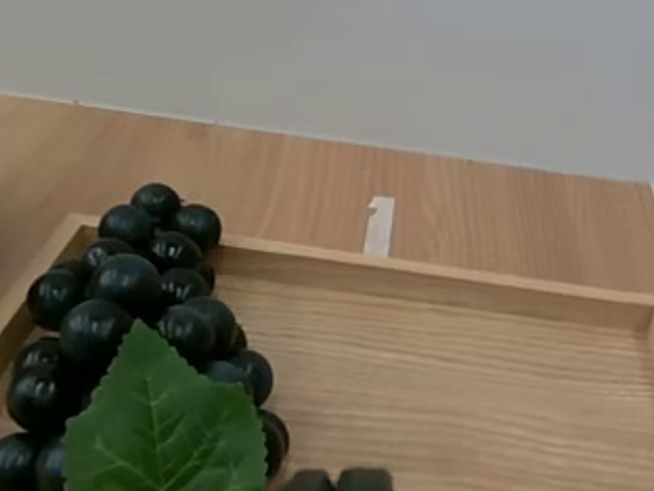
the point at <135, 175> camera depth:
440 millimeters
the green leaf at <166, 441> camera depth:
225 millimeters
the point at <533, 353> camera depth:
325 millimeters
the point at <577, 443> camera depth:
285 millimeters
the point at <619, 460> camera depth:
279 millimeters
the point at <51, 380> camera depth:
243 millimeters
the point at <497, 238> depth (from camera):
413 millimeters
